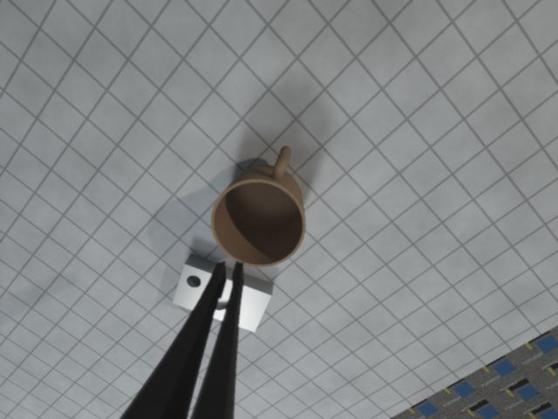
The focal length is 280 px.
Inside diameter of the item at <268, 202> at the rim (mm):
79
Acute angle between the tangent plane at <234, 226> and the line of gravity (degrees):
1
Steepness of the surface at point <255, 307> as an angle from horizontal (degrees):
0
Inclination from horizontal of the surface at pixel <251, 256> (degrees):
90
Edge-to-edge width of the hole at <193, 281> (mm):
17
